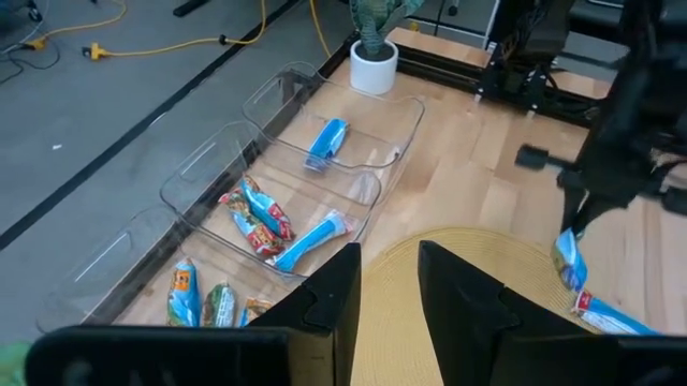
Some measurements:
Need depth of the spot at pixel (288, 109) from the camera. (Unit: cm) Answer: Approximately 66.5 centimetres.
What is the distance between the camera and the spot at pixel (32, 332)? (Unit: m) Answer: Approximately 1.239 metres.
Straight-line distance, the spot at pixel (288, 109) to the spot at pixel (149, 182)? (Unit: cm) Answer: Approximately 128.9 centimetres.
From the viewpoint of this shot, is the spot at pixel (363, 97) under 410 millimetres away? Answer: No.
